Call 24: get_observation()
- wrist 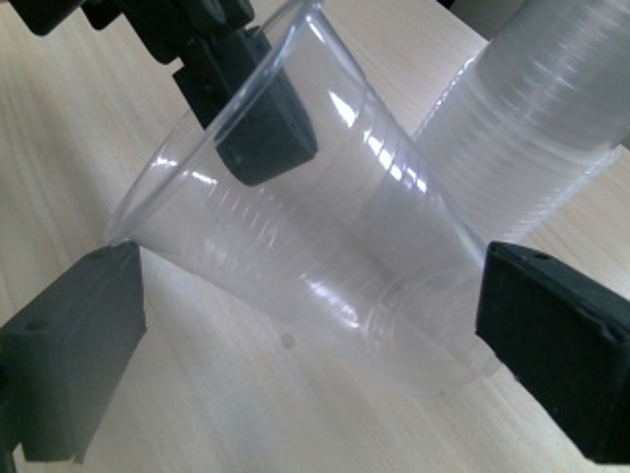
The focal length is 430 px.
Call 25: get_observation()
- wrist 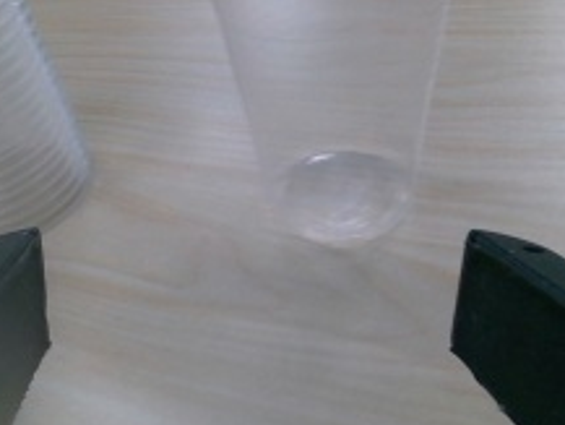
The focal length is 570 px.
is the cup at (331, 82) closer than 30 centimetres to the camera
Yep
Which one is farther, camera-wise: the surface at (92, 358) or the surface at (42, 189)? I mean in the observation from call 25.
The surface at (42, 189)
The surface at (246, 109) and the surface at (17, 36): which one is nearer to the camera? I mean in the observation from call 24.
The surface at (246, 109)
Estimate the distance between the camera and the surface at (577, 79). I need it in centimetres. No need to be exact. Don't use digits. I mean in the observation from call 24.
Fifteen centimetres
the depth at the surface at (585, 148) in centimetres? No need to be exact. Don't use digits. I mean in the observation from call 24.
Sixteen centimetres
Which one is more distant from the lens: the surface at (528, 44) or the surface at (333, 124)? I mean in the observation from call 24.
The surface at (528, 44)
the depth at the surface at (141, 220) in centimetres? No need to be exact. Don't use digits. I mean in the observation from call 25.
Twenty centimetres
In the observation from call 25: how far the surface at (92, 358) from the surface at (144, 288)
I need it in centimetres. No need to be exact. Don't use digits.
Three centimetres
